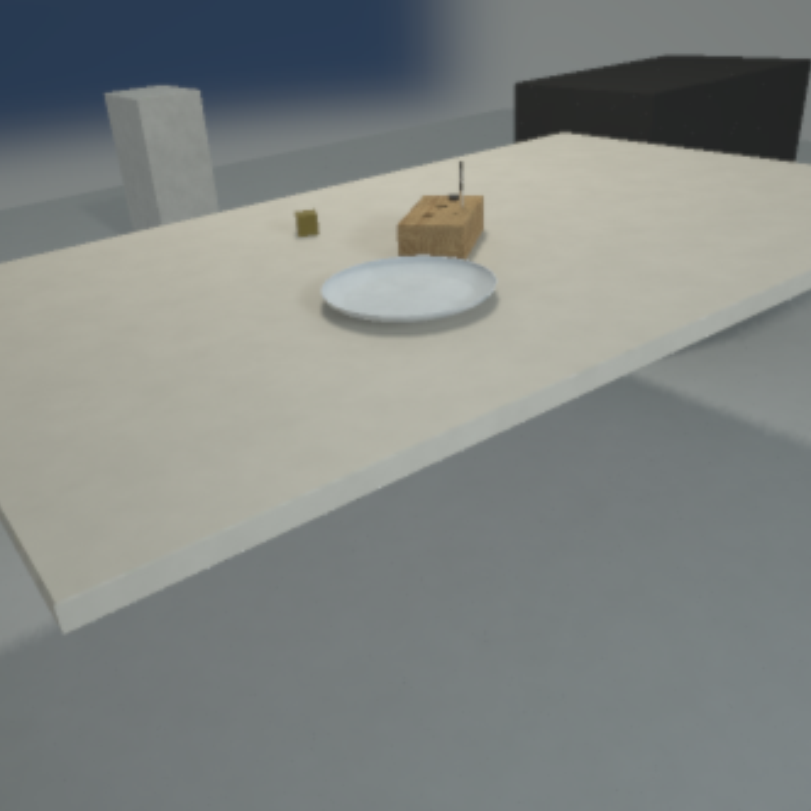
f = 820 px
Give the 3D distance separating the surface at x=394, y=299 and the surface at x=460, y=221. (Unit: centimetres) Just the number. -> 19.8
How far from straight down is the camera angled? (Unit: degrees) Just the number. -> 62
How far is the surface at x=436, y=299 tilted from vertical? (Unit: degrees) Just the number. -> 85
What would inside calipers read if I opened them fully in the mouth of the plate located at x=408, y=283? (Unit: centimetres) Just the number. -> 22.8
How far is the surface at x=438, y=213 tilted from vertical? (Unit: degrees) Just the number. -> 89
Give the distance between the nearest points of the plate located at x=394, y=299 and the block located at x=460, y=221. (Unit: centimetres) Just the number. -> 3.3
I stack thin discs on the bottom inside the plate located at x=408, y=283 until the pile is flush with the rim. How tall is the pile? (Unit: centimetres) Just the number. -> 1.9
